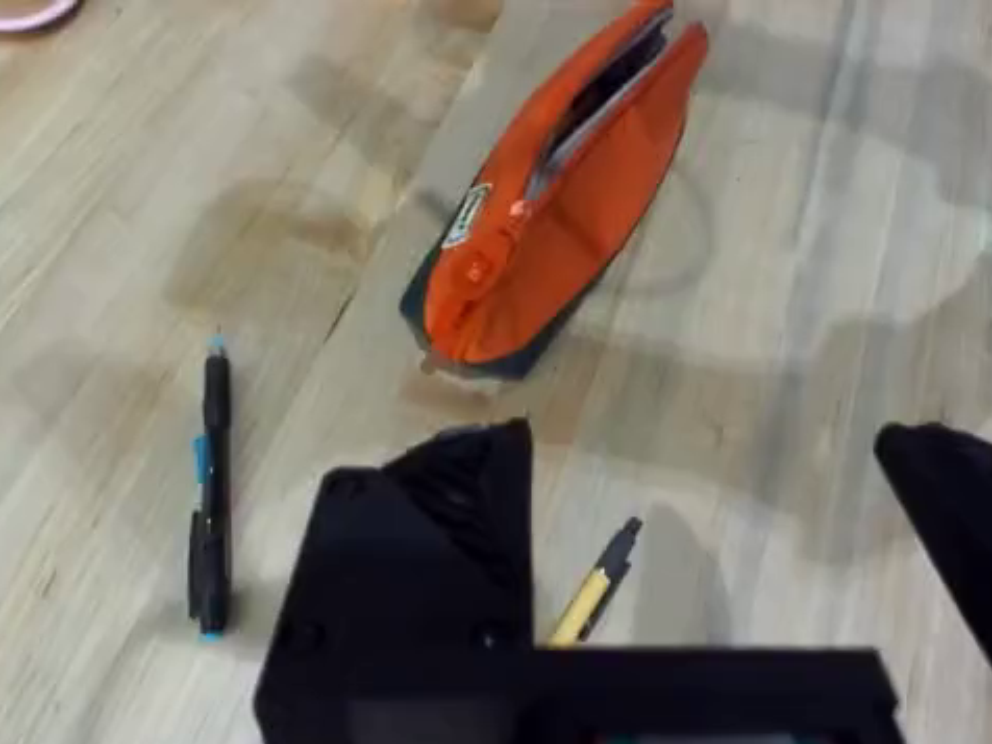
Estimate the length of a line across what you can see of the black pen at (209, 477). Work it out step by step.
Physical span ≈ 13.7 cm
Edges: (209, 344), (209, 636)
Apparent span = 636 − 344 = 292 px
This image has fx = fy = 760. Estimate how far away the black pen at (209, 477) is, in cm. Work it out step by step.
Depth = focal length × physical span ÷ apparent span = 760 × 13.7 ÷ 292 = 35.7 cm
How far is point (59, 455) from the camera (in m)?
0.345
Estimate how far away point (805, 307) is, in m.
0.452
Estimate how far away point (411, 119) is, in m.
0.445
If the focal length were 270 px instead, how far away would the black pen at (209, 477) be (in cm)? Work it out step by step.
Depth = focal length × physical span ÷ apparent span = 270 × 13.7 ÷ 292 = 12.7 cm
